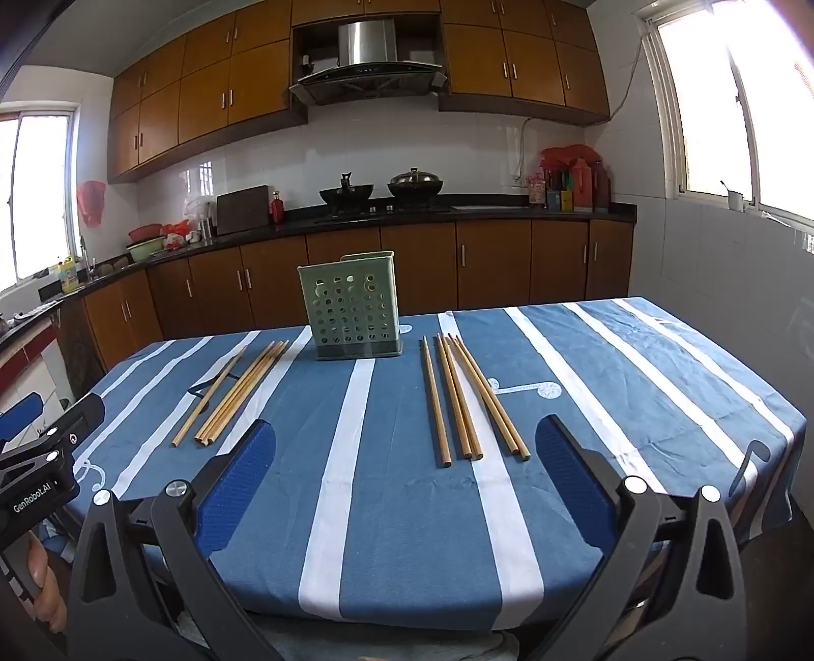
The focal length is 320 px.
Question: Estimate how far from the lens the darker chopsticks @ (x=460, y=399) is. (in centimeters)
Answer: Maybe 33.7 cm.

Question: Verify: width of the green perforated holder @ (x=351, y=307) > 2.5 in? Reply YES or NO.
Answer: YES

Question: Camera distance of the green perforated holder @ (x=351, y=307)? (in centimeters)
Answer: Close to 42.7 cm.

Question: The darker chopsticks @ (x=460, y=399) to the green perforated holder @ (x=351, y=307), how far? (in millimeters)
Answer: Estimated: 194 mm.

